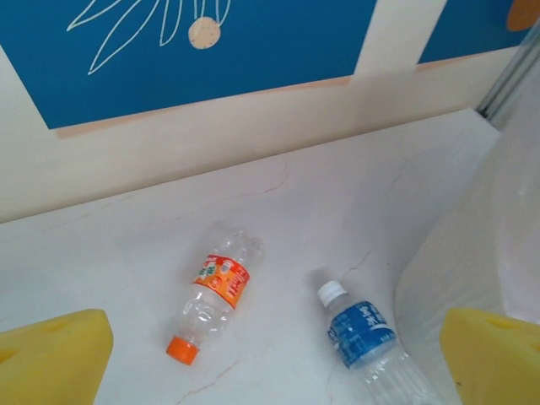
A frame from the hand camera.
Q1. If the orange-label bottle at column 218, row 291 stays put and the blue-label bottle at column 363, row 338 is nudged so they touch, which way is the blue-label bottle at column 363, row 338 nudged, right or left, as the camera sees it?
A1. left

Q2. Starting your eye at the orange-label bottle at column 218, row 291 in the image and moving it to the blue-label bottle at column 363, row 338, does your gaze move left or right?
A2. right

